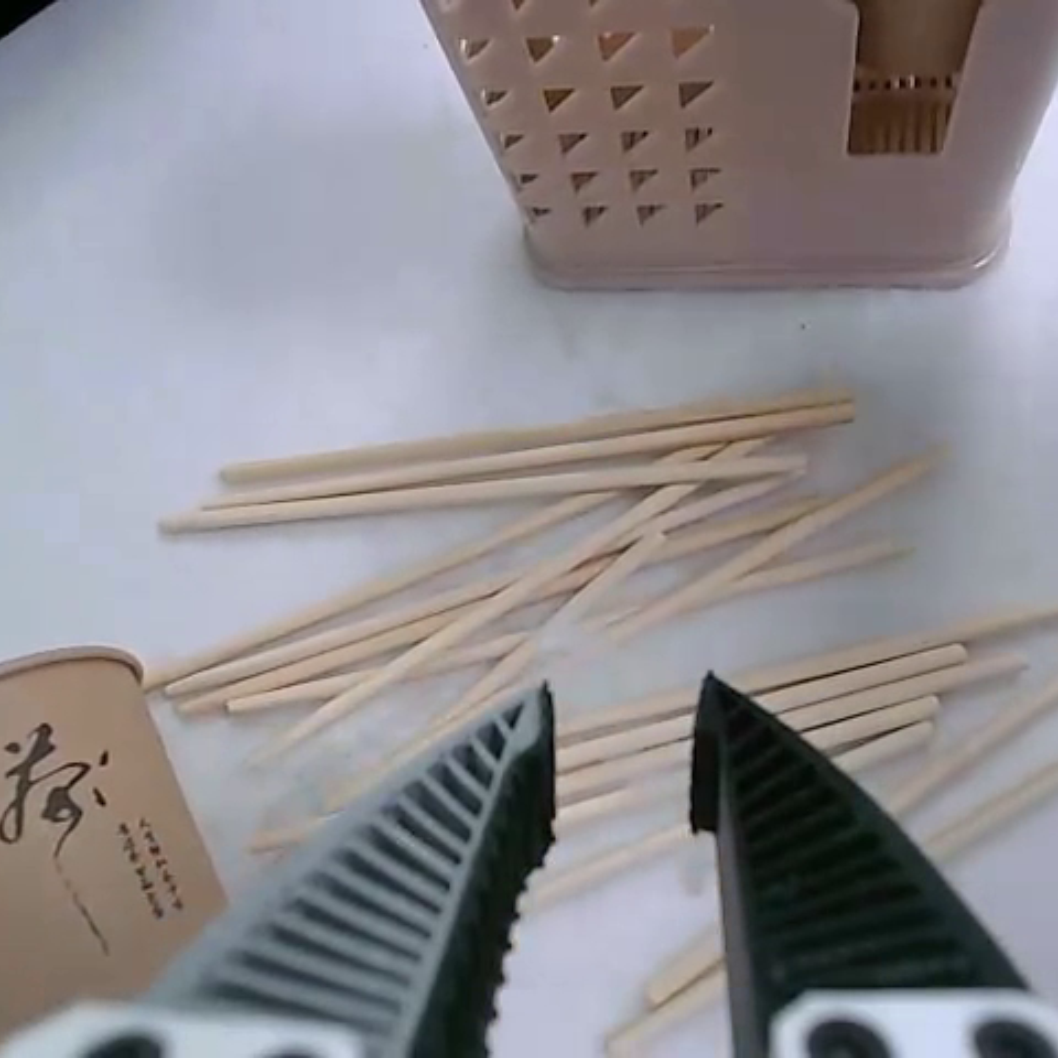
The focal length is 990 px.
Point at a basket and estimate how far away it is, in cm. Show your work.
Pixel: (741, 133)
Edge pixels: (488, 145), (1030, 145)
Size in the image = 1030 − 488 = 542 px
Actual size ≈ 13.2 cm
Depth = focal length × actual size / size in the image = 990 × 13.2 / 542 = 24.1 cm
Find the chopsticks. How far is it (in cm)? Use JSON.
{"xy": [567, 554], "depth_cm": 28.6}
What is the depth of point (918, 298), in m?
0.296
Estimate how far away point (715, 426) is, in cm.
28.9
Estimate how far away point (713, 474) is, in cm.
28.4
